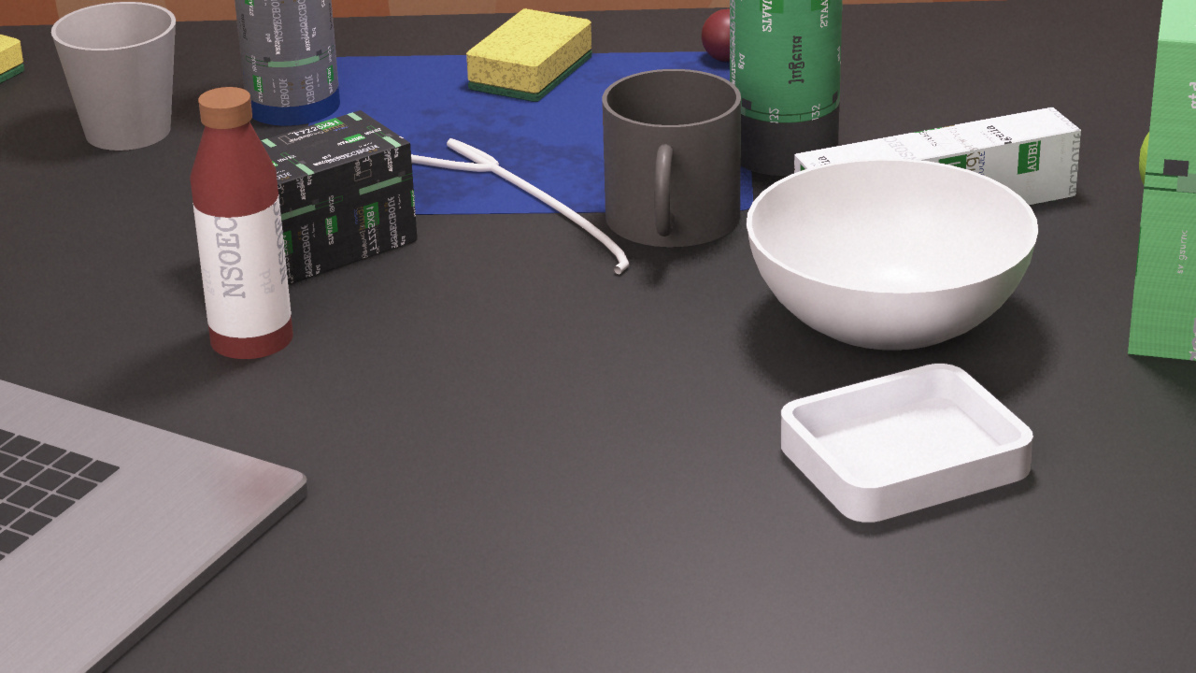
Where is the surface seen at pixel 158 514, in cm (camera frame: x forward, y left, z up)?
(131.1, 23.7, -9.6)

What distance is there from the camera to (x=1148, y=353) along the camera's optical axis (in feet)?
4.75

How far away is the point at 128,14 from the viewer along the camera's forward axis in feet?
5.75

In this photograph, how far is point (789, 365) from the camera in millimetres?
1452

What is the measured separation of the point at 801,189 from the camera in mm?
1527

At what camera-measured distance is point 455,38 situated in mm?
1889

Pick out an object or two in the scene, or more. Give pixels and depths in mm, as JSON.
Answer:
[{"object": "tray", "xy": [905, 442], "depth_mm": 1369}]

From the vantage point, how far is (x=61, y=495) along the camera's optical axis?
1329 mm

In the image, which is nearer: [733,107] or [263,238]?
[263,238]

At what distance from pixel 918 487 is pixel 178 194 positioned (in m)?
0.61

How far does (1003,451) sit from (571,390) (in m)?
0.26

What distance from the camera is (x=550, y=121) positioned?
175.3 centimetres

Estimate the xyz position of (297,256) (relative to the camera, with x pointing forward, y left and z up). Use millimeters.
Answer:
(1548, 192, 51)

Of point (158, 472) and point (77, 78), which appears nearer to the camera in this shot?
point (158, 472)

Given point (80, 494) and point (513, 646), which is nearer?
point (513, 646)

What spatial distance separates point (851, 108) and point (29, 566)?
742mm

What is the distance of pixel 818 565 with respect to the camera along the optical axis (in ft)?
4.18

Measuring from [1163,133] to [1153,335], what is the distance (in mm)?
132
